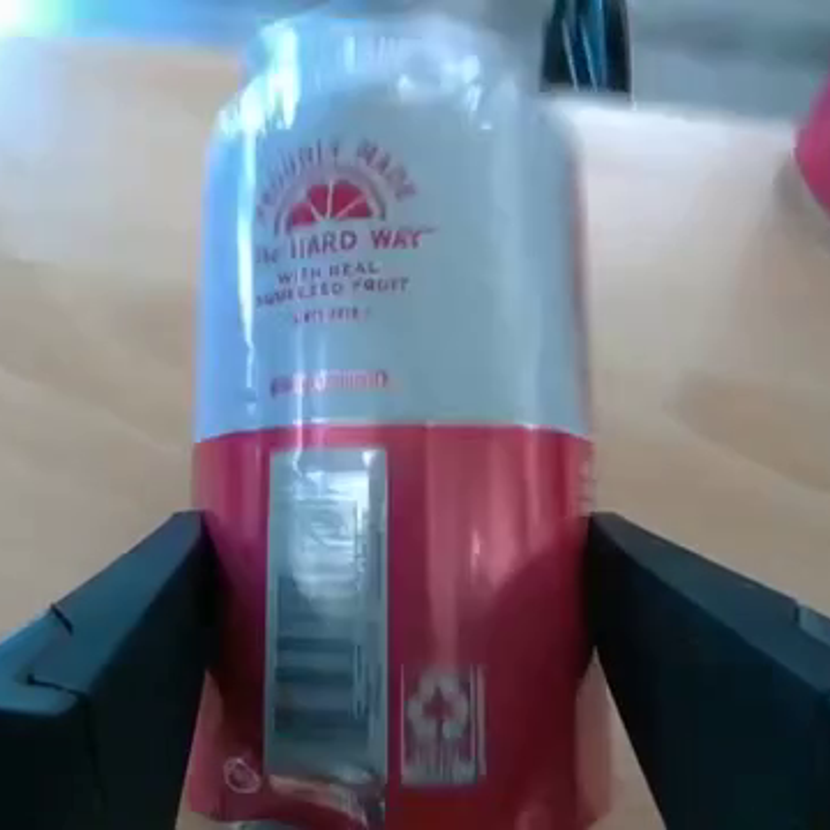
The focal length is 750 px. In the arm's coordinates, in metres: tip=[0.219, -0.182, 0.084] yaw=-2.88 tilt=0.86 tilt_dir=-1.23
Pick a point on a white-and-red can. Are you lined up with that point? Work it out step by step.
White-and-red can: at (393, 439)
Spot straight below the gripper: (415, 544)
Gap right in the image ≈ -0.002 m
Gap up in the image ≈ 0.003 m
Image right, in the arm's axes = (cos(yaw), sin(yaw)) = (cos(-2.88), sin(-2.88)) = (-0.966, -0.259)
Image up, in the arm's axes = (-sin(yaw), cos(yaw)) = (0.259, -0.966)
Move = gap right × image right + gap up × image up = -0.002 × (-0.966, -0.259) + 0.003 × (0.259, -0.966) = (0.003, -0.002) m
New position = tip + move = (0.219, -0.182) + (0.003, -0.002) = (0.222, -0.184) m
Length of the move = √(0.003² + (-0.002)²) = 0.004 m
Lined up (within 0.02 m)? 0.004 < 0.02, so yes
